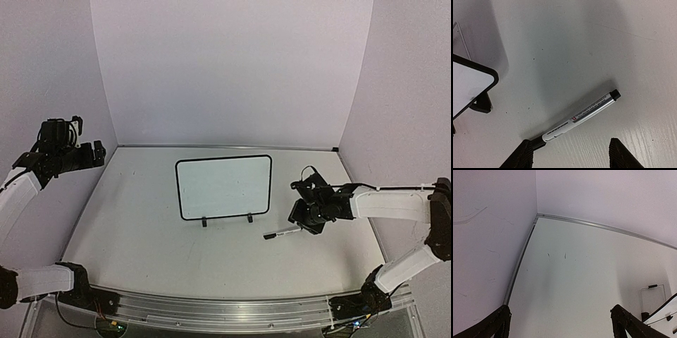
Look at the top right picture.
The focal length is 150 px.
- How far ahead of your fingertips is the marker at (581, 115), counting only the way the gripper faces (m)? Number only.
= 0.054
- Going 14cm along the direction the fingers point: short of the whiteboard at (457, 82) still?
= No.
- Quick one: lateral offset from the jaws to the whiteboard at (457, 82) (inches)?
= left 5.3
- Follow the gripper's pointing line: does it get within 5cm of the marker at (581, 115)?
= Yes.
